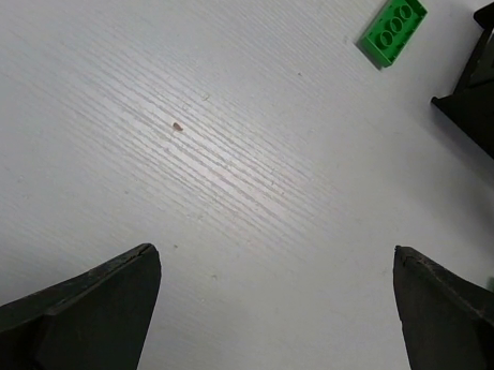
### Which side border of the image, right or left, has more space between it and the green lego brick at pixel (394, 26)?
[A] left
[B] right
A

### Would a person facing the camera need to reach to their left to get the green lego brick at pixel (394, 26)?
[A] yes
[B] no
A

